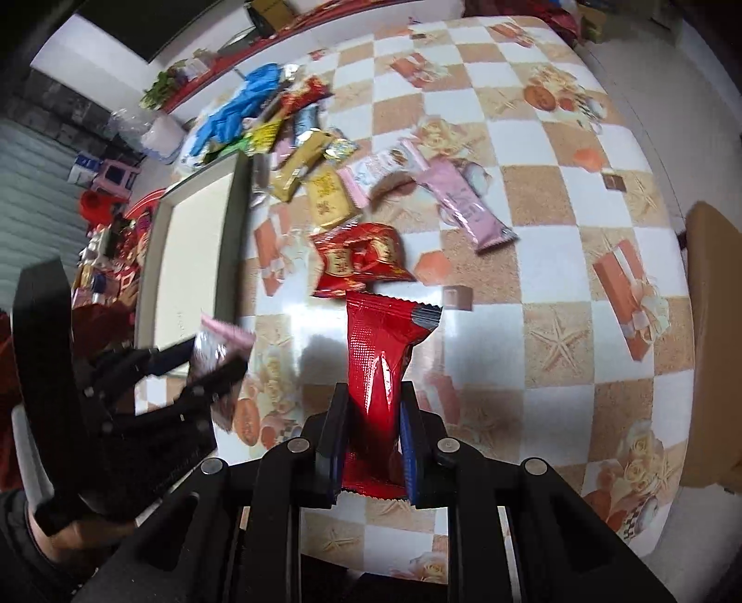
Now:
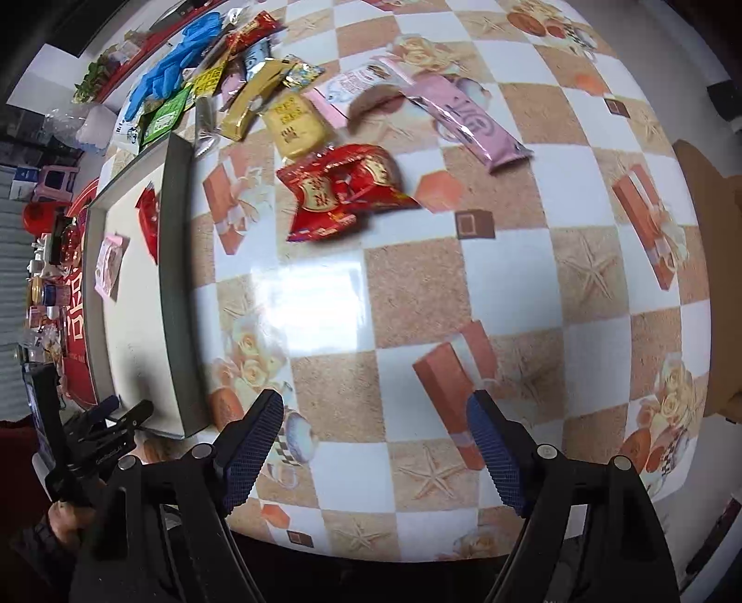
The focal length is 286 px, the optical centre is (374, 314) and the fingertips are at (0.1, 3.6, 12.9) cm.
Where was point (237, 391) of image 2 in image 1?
[258, 403]
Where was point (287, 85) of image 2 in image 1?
[327, 158]
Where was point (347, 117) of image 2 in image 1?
[369, 197]
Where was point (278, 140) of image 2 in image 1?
[314, 210]
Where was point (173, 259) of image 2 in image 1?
[224, 291]
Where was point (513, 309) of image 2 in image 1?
[480, 369]
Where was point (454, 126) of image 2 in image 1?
[451, 213]
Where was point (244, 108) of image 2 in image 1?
[291, 174]
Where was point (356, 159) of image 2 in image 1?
[368, 239]
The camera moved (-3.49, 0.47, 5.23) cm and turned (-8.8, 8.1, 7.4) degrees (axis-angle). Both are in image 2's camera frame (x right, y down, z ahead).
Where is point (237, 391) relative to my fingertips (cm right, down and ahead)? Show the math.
Same point in image 1: (258, 403)
Lens distortion: too large to triangulate
Estimated depth ≈ 21.5 cm
Right of the camera ≈ -11.5 cm
Down from the camera ≈ 6.5 cm
Offset = (right, down, depth) - fingertips = (-11.5, 6.5, 21.5) - (0.1, 3.6, 12.9) = (-11.6, 2.9, 8.6) cm
If I closed now, would that point be between the fingertips? no
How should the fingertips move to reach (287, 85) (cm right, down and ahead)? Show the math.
Same point in image 1: (327, 158)
Lens distortion: too large to triangulate
Estimated depth ≈ 18.9 cm
Right of the camera ≈ -7.9 cm
Down from the camera ≈ -20.9 cm
Offset = (right, down, depth) - fingertips = (-7.9, -20.9, 18.9) - (0.1, 3.6, 12.9) = (-8.0, -24.5, 6.0) cm
If I closed now, would that point be between the fingertips? no
